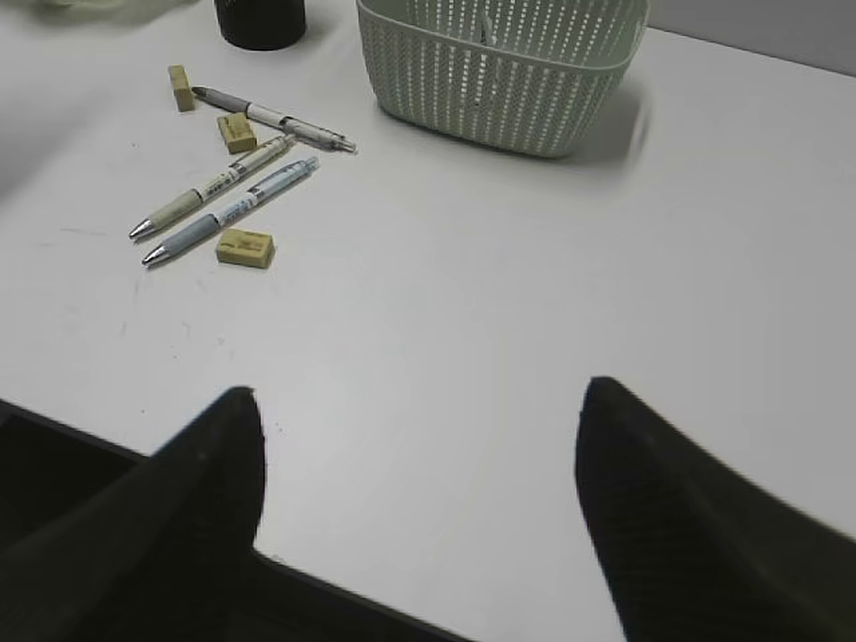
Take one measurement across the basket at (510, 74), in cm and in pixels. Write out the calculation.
True size ≈ 18.8 cm
Edge pixels: (369, 78), (621, 78)
Apparent size = 621 - 369 = 252 px
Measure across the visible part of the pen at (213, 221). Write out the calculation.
True size ≈ 14.3 cm
Edge pixels: (145, 264), (316, 158)
Apparent size = √((316 - 145)² + (264 - 158)²) = 201 px
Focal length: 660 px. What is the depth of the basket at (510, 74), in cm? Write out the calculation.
Distance from the camera = focal length × true size / apparent size = 660 × 18.8 / 252 = 49.2 cm
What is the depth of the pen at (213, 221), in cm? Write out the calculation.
Distance from the camera = focal length × true size / apparent size = 660 × 14.3 / 201 = 47.0 cm
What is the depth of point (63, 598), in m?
0.062
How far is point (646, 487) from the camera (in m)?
0.092
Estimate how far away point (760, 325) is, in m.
0.426
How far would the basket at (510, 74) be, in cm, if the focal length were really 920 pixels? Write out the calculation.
Distance from the camera = focal length × true size / apparent size = 920 × 18.8 / 252 = 68.6 cm
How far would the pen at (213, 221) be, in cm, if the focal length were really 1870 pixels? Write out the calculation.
Distance from the camera = focal length × true size / apparent size = 1870 × 14.3 / 201 = 133.0 cm
